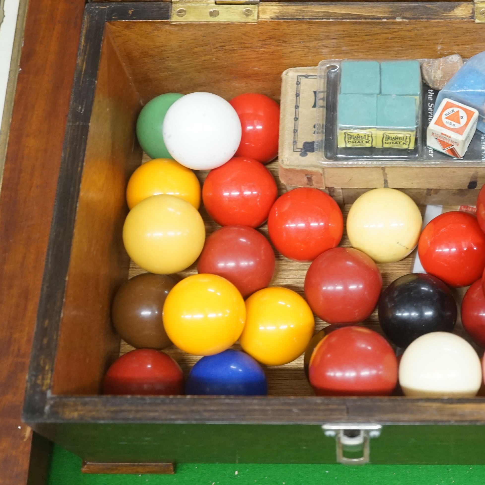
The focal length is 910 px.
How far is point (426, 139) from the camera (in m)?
0.599
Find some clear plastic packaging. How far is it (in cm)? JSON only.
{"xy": [425, 115], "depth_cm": 60.9}
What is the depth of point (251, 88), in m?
0.666
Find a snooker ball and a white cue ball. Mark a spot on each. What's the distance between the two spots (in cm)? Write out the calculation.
Snooker ball: at (353, 363), depth ~ 53.6 cm
White cue ball: at (440, 367), depth ~ 53.5 cm
Difference in the image plane ~ 5.1 cm
Depth difference = 53.6 - 53.5 = 0.1 cm
Straight-line distance = sqrt(difference in the image plane**2 + depth difference**2) = sqrt(5.1**2 + 0.1**2) = 5.1 cm
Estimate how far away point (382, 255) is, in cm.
61.9
